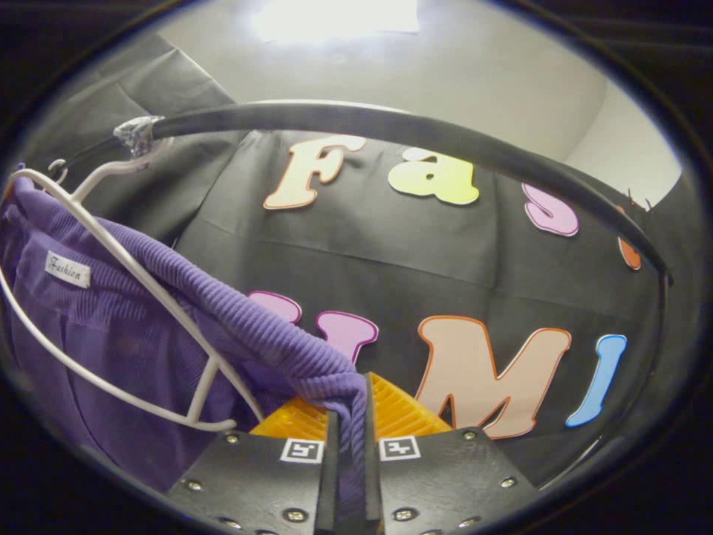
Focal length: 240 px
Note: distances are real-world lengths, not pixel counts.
What's the distance between the point at <512, 309> and the point at <202, 157>?
103.0 cm.
How far is the point at <519, 258> from the point at <373, 368>?
40.9 cm.
Work out how much farther the point at <202, 157> lies from the camera than the point at <160, 265> does.
51.9 cm.
What's the camera-distance offset of the point at <292, 281> beyond the point at <373, 368>?
9.9 cm.
What's the depth to the point at <443, 183>?
56.3 cm.
I need the actual distance from the point at <443, 183> to the point at <160, 265>, not the on-screen one.
62.9 cm.
Give me the range from the camera to the point at <519, 258>.
43.9 cm.
